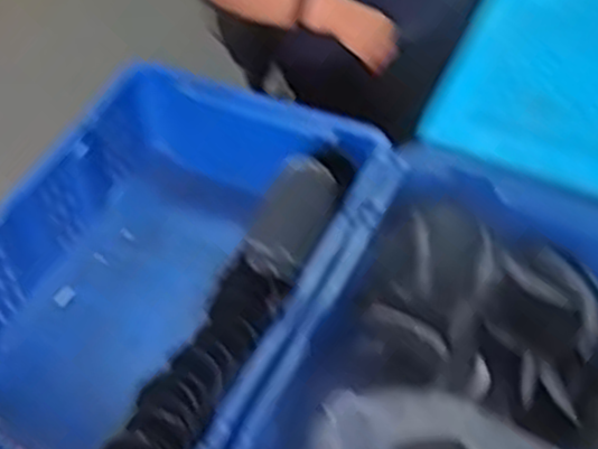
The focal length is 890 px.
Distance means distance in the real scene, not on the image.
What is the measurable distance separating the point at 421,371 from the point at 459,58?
514 millimetres

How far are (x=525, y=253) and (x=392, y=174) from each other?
7.99 inches

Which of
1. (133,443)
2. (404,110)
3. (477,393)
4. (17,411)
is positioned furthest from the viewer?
(404,110)

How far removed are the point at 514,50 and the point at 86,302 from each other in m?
0.781

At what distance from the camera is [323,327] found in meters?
1.093

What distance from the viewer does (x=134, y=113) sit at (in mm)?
1345

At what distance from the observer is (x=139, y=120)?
1.351 m

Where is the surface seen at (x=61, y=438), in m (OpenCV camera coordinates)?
(-0.342, 0.308, 1.256)

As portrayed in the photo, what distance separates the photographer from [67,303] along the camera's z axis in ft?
4.216

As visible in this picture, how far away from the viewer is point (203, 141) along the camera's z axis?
135.6cm

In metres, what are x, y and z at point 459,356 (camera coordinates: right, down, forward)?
(0.199, 0.166, 1.151)

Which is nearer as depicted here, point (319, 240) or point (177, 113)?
point (319, 240)

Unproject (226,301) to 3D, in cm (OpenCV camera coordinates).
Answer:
(-9.0, 9.6, 110.7)

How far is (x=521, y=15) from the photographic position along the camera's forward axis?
1.549 m

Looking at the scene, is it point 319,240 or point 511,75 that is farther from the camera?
point 511,75

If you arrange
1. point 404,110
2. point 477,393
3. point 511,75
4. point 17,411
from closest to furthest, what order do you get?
point 477,393 → point 17,411 → point 511,75 → point 404,110

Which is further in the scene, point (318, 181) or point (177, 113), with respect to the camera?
point (177, 113)

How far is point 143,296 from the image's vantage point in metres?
1.334

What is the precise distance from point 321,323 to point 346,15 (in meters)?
0.631

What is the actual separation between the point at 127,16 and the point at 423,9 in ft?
2.036

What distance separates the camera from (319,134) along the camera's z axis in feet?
4.313

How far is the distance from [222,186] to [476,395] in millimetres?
503

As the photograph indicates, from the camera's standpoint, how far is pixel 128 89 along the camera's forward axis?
1334 mm
